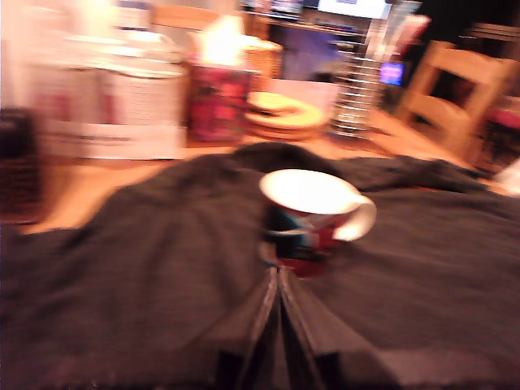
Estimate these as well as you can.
How wide is the floral tissue box seen at x=219, y=88 from the gripper's point of view? Tell me briefly.
Around 3.9 inches across.
2 inches: is the cup seen at x=318, y=211 wider than that?
Yep.
please estimate depth for the cloth seen at x=119, y=292
Tell me briefly.
Its depth is about 11.6 inches.
The floral tissue box seen at x=219, y=88 or the cup seen at x=318, y=211: which one is nearer the camera? Tell me briefly.
Closer: the cup
